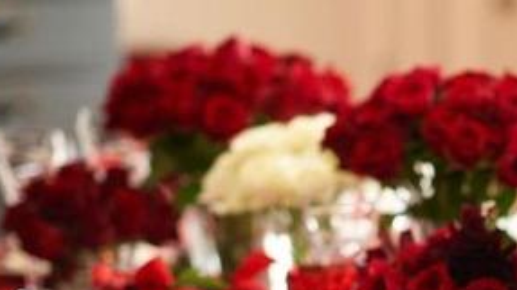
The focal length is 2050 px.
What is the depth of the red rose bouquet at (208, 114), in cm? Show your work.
Endpoints: (151, 179), (330, 68)
Actual span ≈ 32.5 cm
Span in pixels = √((330 - 151)² + (179 - 68)²) = 211 px
Distance from the camera = focal length · actual span / span in pixels = 2050 · 32.5 / 211 = 315.8 cm
